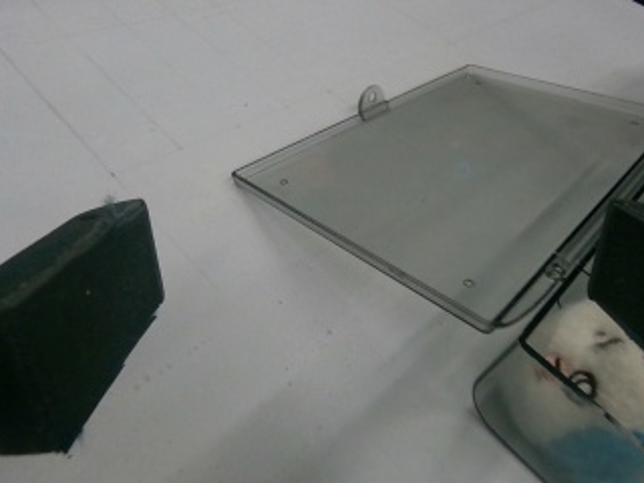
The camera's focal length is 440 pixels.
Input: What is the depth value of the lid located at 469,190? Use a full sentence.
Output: From the lens, the lid located at 469,190 is about 21.1cm away.
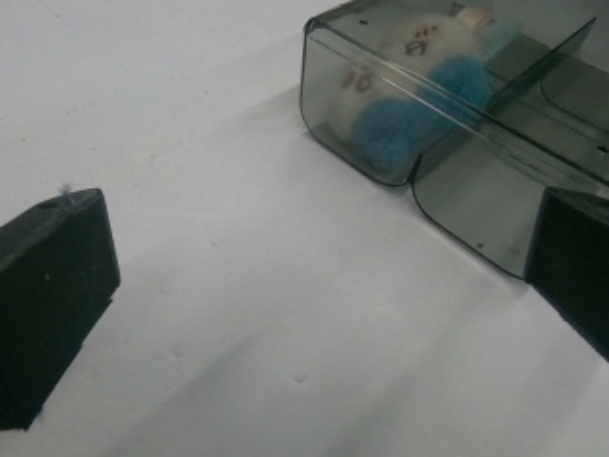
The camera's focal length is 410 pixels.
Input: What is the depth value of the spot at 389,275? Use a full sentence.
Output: From the lens, the spot at 389,275 is about 14.8cm away.
